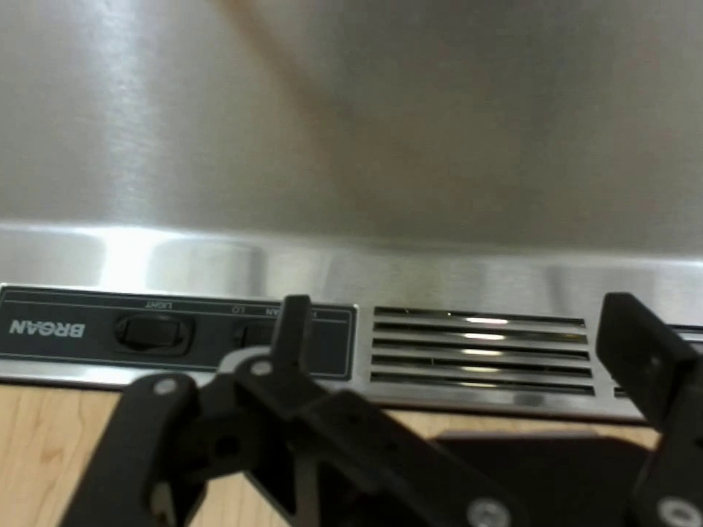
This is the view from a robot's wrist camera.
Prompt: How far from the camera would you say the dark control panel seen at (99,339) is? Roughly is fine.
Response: ~21 cm

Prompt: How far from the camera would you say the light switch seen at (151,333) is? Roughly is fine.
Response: ~21 cm

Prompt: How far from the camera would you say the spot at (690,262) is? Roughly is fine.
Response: ~21 cm

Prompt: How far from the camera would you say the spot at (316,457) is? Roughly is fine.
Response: ~9 cm

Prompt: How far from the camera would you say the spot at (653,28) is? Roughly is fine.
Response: ~16 cm

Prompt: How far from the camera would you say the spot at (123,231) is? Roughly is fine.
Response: ~23 cm

